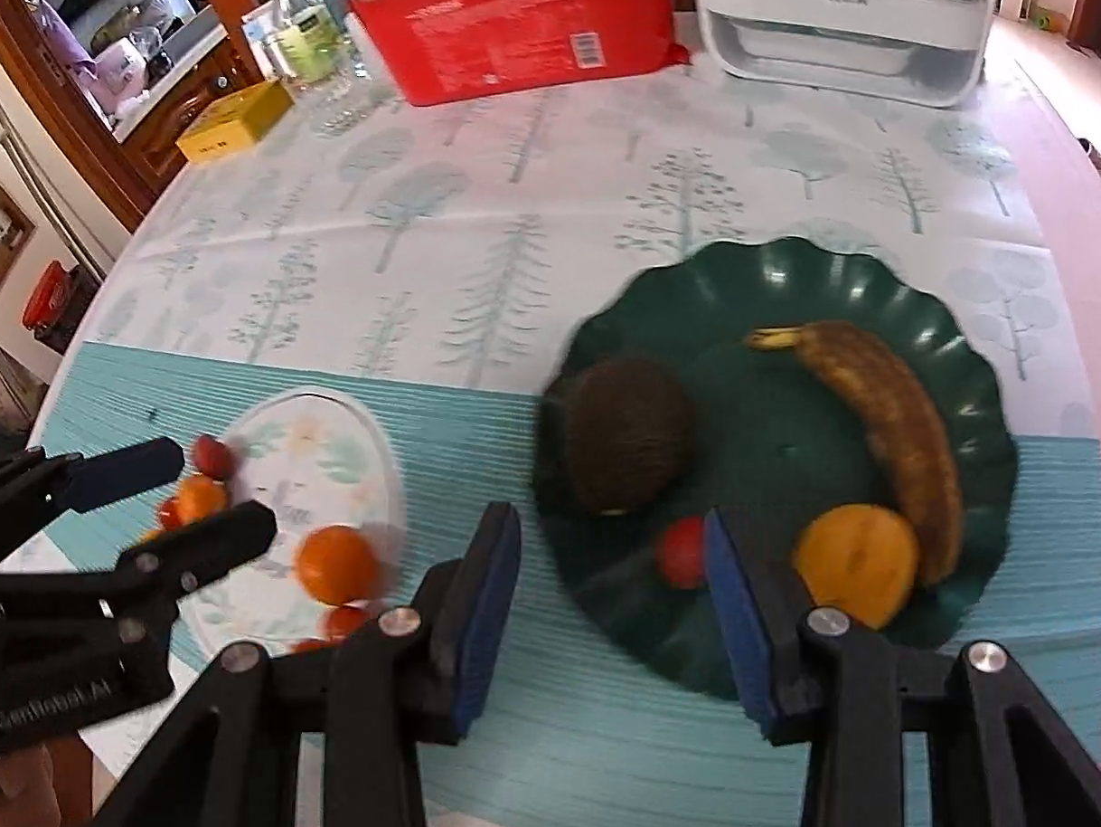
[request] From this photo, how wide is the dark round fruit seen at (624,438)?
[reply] around 0.061 meters
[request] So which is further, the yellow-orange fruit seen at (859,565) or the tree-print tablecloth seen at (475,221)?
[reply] the tree-print tablecloth
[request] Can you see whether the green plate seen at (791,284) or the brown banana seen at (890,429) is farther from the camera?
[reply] the green plate
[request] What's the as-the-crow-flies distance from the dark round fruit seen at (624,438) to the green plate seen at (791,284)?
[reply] around 0.139 meters
